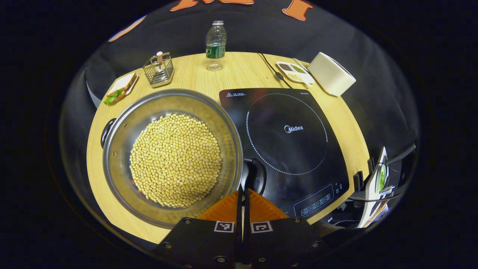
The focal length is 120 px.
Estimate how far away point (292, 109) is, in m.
0.238
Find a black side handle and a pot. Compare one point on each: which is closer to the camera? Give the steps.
Black side handle: at (254, 183), depth: about 15.3 cm
Pot: at (146, 114), depth: about 18.4 cm
Compare the depths: 15.3 < 18.4
Closer to the camera: black side handle
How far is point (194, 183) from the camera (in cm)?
17.1
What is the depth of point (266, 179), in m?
0.161
